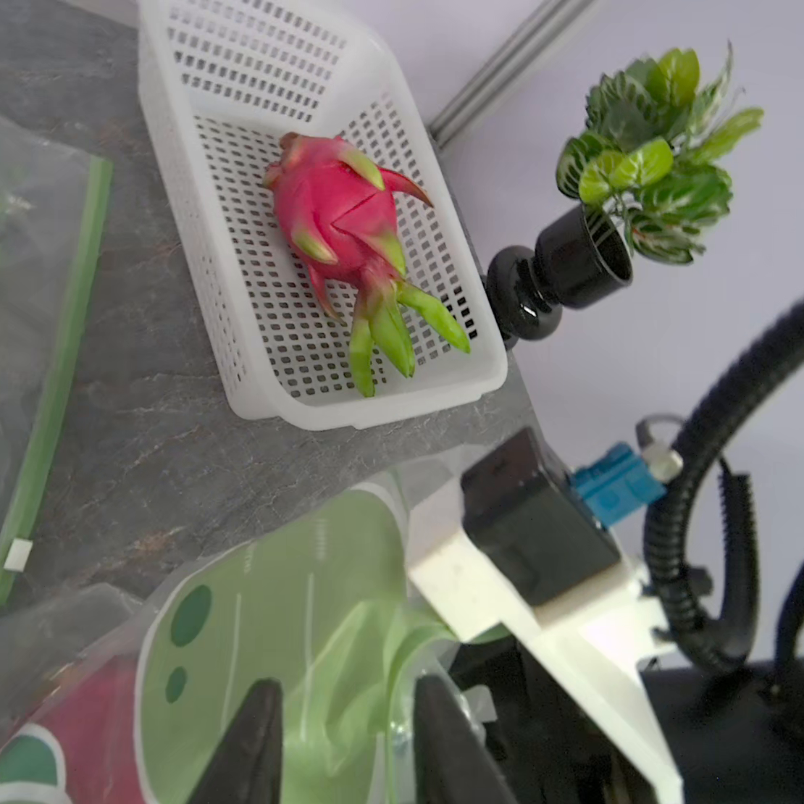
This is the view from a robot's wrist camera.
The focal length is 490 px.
From the end effector fingertips to the dragon fruit seen at <335, 203> it is 36.5 cm.
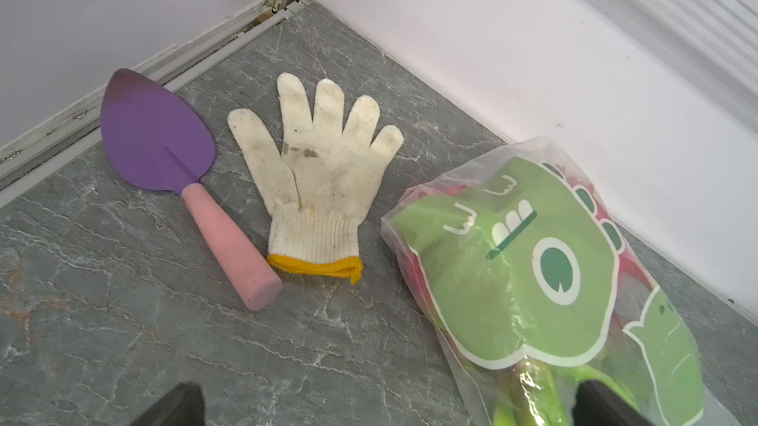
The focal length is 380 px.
From the end effector fingertips to the white glove it is 25.4 cm.
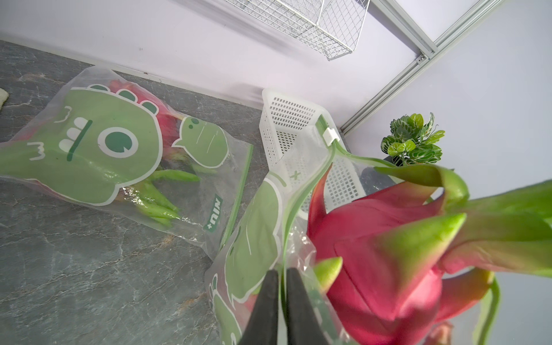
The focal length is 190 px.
From the end effector fingertips to the bag seen at <121, 156> it is 29.4 cm.
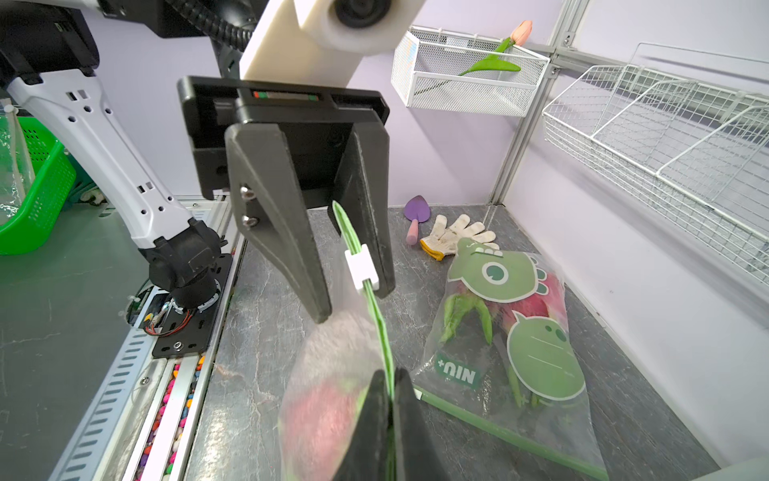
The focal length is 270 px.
From the end effector fingertips to the green label seen at <452, 369> it is 34.8 cm.
